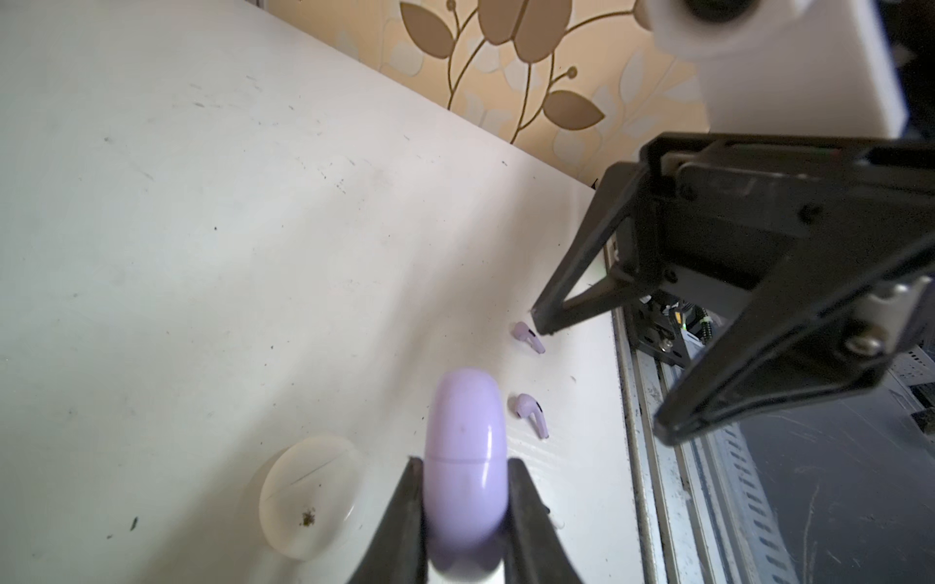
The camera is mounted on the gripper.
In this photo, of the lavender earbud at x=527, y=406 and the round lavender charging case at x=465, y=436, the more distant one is the lavender earbud.
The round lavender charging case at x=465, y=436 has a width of 2.0 cm.
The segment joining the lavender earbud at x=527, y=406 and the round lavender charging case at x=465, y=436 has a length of 16.5 cm.
